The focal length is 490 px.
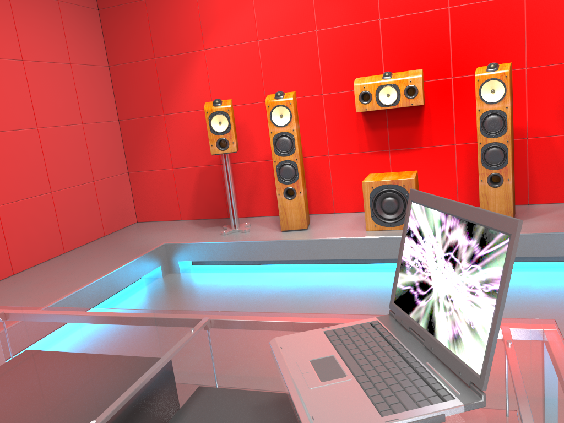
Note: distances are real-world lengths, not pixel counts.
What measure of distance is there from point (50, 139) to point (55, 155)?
0.13 meters

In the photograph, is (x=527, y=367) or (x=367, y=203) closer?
(x=527, y=367)

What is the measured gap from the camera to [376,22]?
147 inches

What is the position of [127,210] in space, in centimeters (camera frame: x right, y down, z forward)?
(-149, -1, 471)

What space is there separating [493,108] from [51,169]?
327 centimetres

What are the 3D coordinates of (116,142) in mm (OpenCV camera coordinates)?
(-1559, -651, 4602)

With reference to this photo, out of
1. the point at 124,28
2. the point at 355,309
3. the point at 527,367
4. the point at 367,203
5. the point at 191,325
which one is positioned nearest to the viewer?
the point at 527,367

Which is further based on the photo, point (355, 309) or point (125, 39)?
point (125, 39)

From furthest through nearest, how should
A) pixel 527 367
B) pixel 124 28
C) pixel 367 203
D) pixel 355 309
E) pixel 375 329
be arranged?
1. pixel 124 28
2. pixel 367 203
3. pixel 355 309
4. pixel 375 329
5. pixel 527 367

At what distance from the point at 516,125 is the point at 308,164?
63.9 inches

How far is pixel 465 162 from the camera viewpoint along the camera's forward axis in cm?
376

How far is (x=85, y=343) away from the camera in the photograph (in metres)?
1.14

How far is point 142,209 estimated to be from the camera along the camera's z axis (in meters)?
4.79

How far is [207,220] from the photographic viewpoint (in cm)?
453

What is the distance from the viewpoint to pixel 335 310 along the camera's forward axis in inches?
111

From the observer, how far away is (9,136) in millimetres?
3486

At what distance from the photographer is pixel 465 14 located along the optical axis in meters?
3.53

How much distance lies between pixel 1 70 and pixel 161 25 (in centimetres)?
140

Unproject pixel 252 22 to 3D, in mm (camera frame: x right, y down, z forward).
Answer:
(-243, -1561, 4029)

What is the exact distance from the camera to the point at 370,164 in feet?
13.1

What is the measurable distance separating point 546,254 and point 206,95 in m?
2.93

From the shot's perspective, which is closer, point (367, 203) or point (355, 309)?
point (355, 309)

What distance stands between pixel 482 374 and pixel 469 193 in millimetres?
3310
